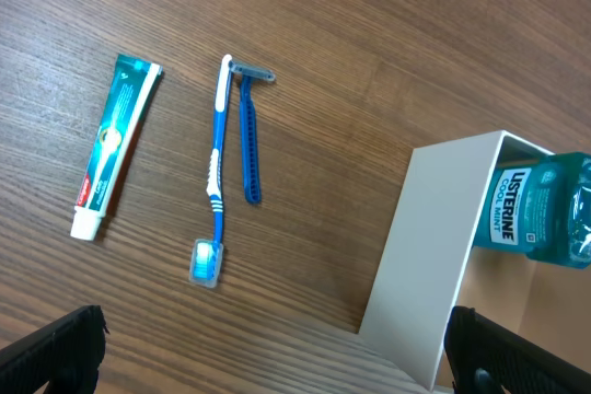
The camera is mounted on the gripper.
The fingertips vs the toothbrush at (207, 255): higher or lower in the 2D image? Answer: Lower
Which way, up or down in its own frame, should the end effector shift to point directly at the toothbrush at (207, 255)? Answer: down
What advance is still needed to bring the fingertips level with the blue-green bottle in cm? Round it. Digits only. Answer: 13
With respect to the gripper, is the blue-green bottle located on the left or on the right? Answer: right
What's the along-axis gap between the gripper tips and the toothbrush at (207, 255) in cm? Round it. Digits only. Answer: 16
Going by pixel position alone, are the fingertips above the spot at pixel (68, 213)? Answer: No
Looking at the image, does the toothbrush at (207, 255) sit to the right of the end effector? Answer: No
